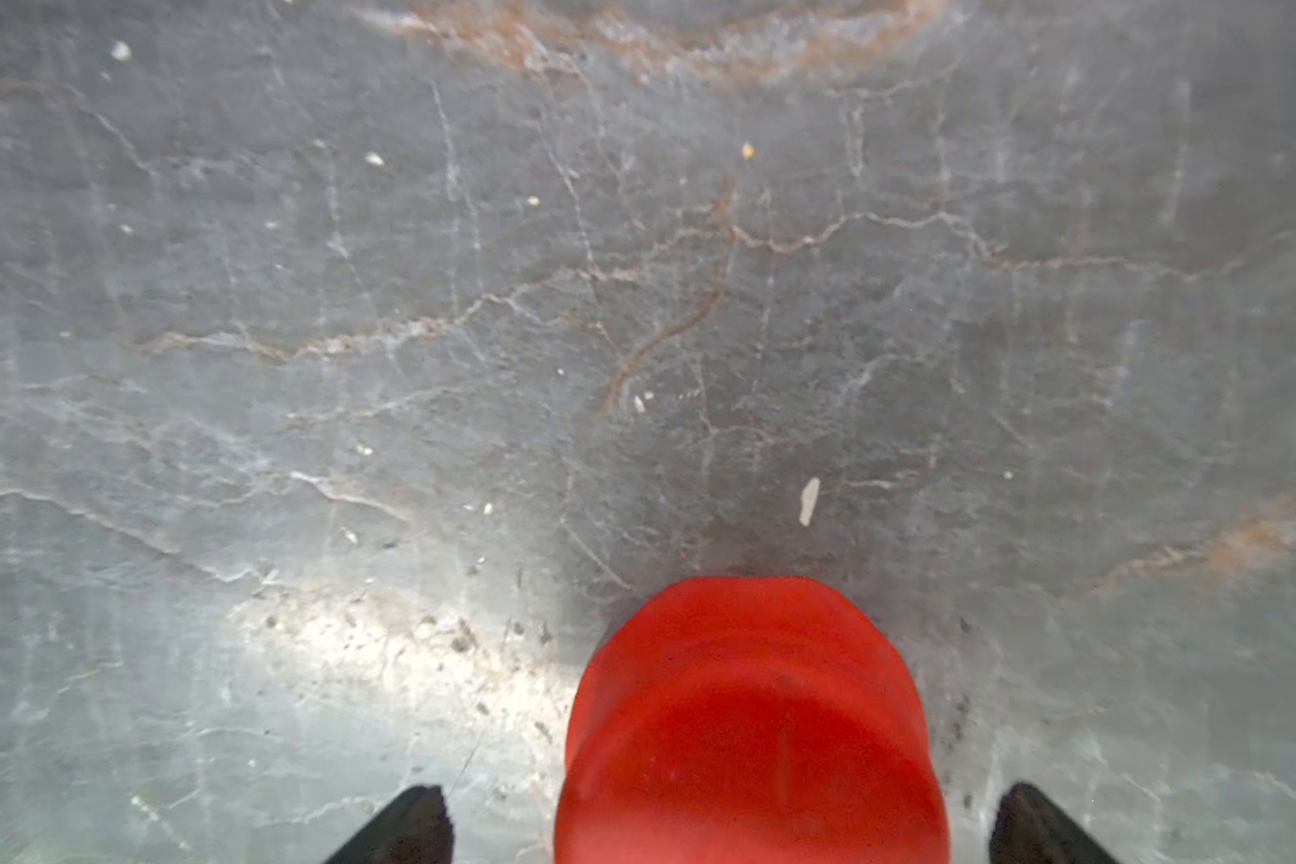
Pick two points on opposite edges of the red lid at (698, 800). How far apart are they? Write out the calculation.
True size: about 6.1 cm
Opposite edges: (562, 800), (942, 800)
Size in pixels = 942 - 562 = 380 px
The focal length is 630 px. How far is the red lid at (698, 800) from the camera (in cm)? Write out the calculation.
Depth = focal length * true size / size in pixels = 630 * 6.1 / 380 = 10.1 cm
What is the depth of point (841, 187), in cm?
11.1
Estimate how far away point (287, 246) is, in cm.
11.5
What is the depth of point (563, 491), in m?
0.121
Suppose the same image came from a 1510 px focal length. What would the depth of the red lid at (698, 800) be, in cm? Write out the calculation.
Depth = focal length * true size / size in pixels = 1510 * 6.1 / 380 = 24.2 cm
